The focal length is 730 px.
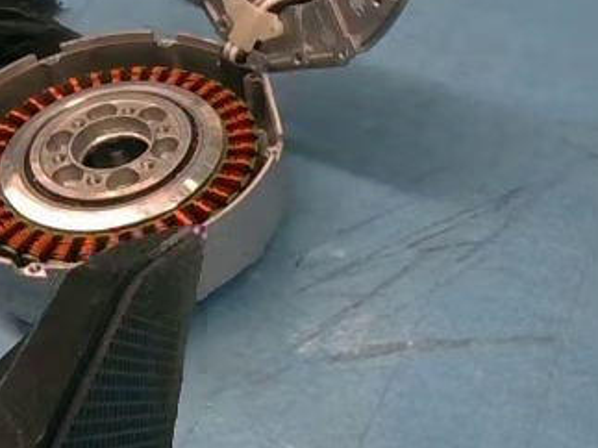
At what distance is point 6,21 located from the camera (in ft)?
0.890

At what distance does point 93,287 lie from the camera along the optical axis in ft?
0.263

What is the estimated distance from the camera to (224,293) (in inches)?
8.29

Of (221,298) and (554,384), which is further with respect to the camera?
(221,298)

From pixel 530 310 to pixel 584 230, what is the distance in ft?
0.114

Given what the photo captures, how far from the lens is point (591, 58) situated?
0.888ft

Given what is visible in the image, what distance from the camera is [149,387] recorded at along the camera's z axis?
8.4 cm

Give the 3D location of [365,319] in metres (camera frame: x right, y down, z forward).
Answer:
(0.018, 0.025, 0.200)

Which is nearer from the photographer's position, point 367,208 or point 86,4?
point 367,208

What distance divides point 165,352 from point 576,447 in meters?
0.120

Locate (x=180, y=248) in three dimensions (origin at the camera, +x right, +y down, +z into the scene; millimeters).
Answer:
(-15, 3, 95)

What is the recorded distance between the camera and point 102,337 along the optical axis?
0.243 ft

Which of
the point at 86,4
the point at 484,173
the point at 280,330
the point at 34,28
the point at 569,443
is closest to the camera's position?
the point at 569,443

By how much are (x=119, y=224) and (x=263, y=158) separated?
0.044 meters

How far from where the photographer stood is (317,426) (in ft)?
0.592

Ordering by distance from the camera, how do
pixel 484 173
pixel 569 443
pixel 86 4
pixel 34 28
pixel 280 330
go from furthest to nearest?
pixel 86 4
pixel 34 28
pixel 484 173
pixel 280 330
pixel 569 443

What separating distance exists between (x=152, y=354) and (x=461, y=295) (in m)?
0.132

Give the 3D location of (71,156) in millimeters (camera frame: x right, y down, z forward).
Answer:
(-62, -19, 206)

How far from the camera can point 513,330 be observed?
0.633 ft

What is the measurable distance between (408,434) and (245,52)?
119mm

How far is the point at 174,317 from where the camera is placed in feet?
0.301

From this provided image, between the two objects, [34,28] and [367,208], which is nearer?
[367,208]
